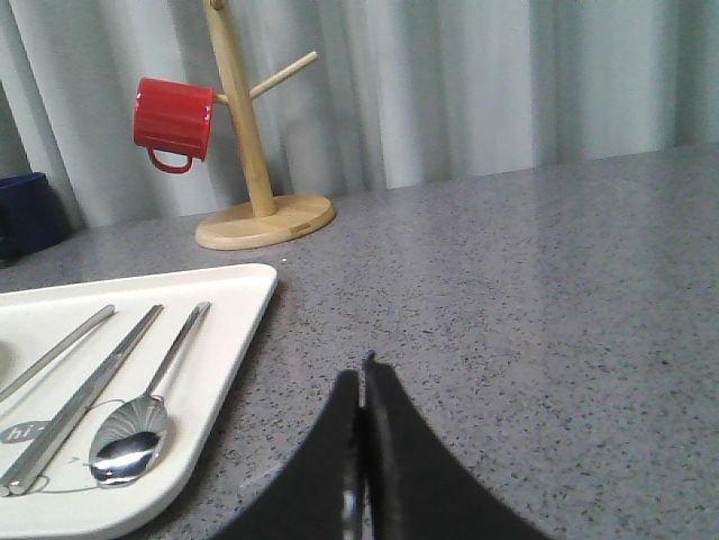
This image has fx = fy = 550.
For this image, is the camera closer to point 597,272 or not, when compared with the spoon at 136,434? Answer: nope
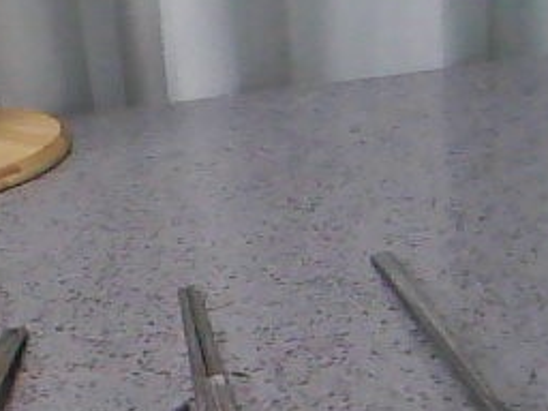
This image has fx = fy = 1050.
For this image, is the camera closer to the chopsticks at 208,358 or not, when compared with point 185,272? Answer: yep
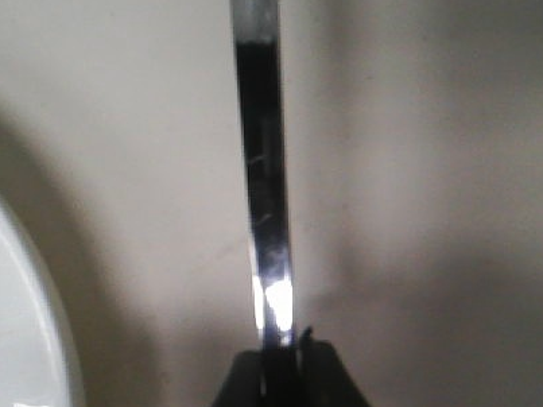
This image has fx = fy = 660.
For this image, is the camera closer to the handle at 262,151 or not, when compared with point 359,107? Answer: yep
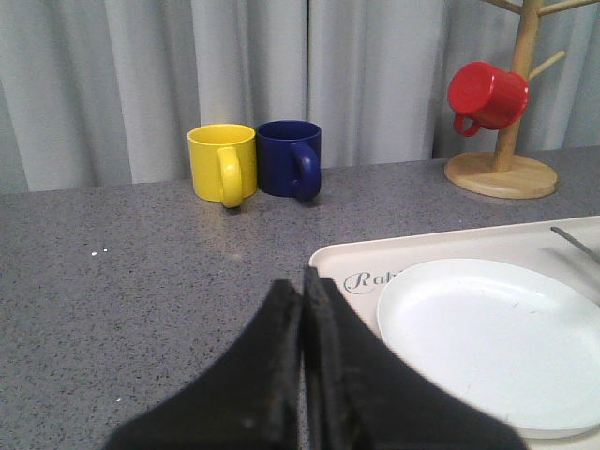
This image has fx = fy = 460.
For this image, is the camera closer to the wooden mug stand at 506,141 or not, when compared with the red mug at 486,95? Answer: nope
